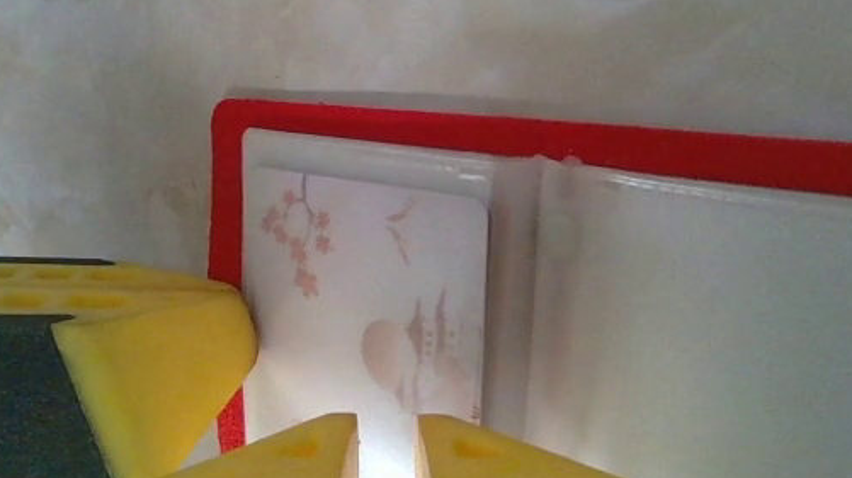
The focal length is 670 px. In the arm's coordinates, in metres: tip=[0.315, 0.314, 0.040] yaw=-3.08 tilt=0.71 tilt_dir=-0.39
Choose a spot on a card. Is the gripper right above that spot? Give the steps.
Card: pixel (363, 271)
Where the gripper would land: (465, 393)
Error right in the picture ≈ -0.022 m
Error up in the picture ≈ 0.016 m
Picture right, in the arm's axes = (cos(yaw), sin(yaw)) = (cos(-3.08), sin(-3.08)) = (-0.998, -0.062)
Picture up, in the arm's axes = (-sin(yaw), cos(yaw)) = (0.062, -0.998)
Move = error right · picture right + error up · picture up = -0.022 · (-0.998, -0.062) + 0.016 · (0.062, -0.998) = (0.023, -0.015) m
Target = tip + move = (0.315, 0.314) + (0.023, -0.015) = (0.338, 0.299) m
Distance to move = √(0.023² + (-0.015)²) = 0.027 m
Lined up (within 0.02 m)? 0.027 ≥ 0.02, so no
